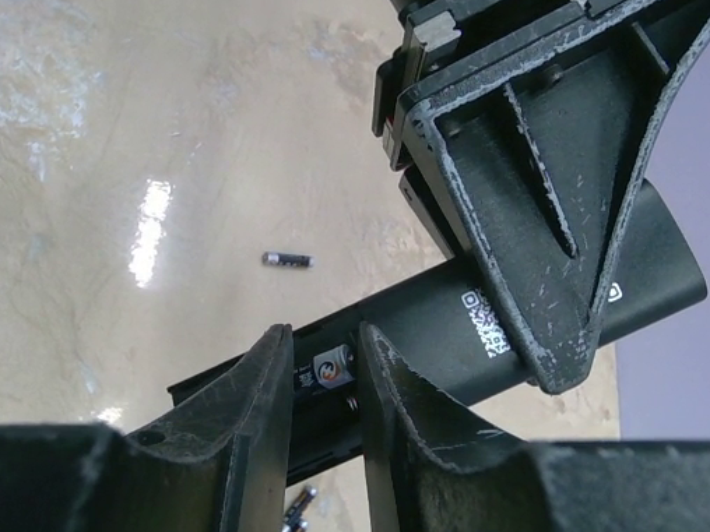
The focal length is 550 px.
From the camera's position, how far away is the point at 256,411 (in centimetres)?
8.7

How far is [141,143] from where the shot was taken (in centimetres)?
40.9

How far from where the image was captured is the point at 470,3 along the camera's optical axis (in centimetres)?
13.0

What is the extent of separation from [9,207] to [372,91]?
34.5cm

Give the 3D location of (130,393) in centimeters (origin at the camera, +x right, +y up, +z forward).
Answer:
(-15.3, -8.7, 36.6)

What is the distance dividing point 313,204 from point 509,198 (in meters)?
0.35

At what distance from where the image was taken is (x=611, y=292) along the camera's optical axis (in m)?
0.15

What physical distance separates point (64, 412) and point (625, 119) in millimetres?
348

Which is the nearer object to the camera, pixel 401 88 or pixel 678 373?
pixel 401 88

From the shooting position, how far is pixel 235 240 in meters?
0.43

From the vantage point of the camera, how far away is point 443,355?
0.15m

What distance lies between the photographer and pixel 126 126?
1.329 ft

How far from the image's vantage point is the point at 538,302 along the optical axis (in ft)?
0.47

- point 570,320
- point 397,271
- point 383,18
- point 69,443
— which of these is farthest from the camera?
point 383,18

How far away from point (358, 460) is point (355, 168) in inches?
10.24

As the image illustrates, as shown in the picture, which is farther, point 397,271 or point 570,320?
point 397,271

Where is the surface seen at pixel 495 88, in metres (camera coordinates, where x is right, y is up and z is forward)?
(0.034, 0.043, 0.134)

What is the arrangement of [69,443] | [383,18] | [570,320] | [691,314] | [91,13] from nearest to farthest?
[69,443]
[570,320]
[91,13]
[383,18]
[691,314]

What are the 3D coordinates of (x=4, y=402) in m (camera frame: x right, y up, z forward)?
(-0.215, -0.084, 0.325)

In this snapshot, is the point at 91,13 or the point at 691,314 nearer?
the point at 91,13

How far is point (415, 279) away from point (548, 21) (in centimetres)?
7.3

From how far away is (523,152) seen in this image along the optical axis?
0.14 meters

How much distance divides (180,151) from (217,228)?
6.7 centimetres
